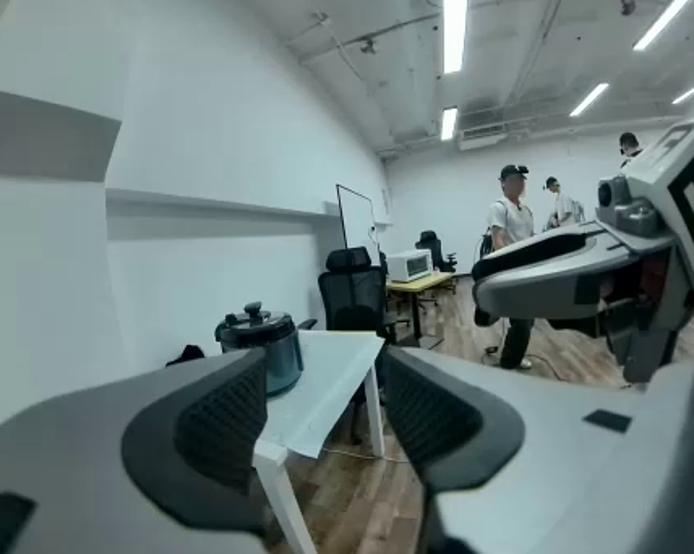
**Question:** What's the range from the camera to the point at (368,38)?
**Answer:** 5.0 feet

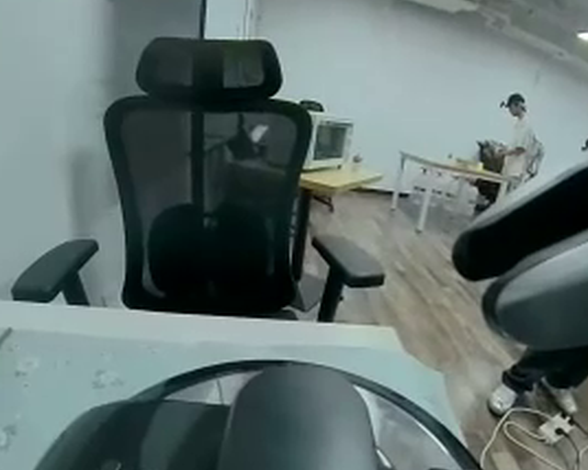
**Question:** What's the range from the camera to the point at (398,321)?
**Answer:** 5.9 feet

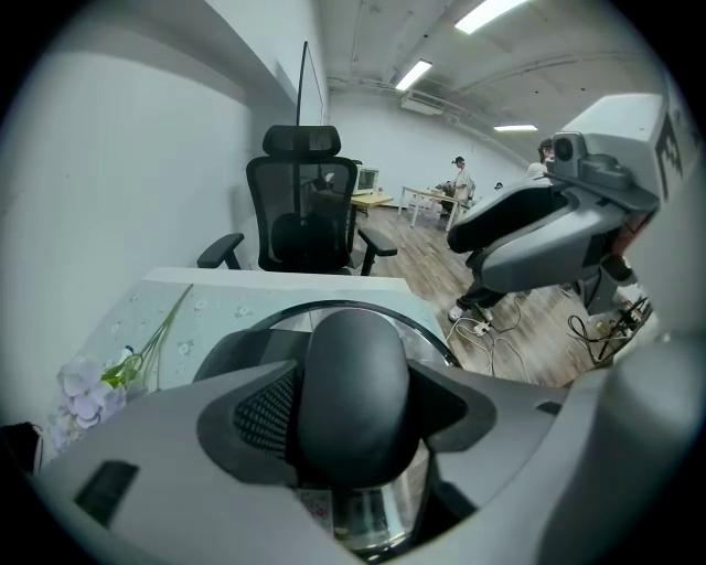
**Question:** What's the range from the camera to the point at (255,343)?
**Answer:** 0.3 feet

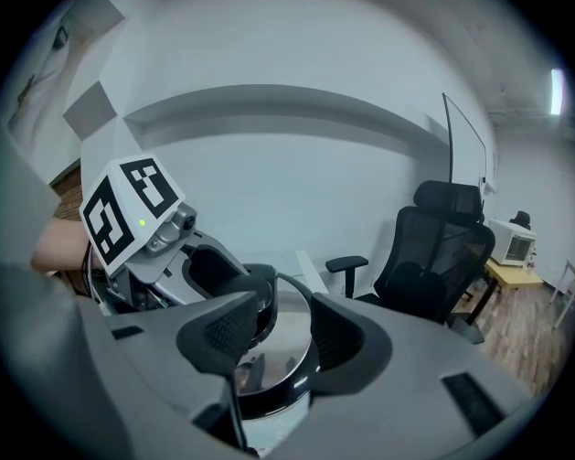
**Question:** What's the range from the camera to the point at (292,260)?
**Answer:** 2.0 feet

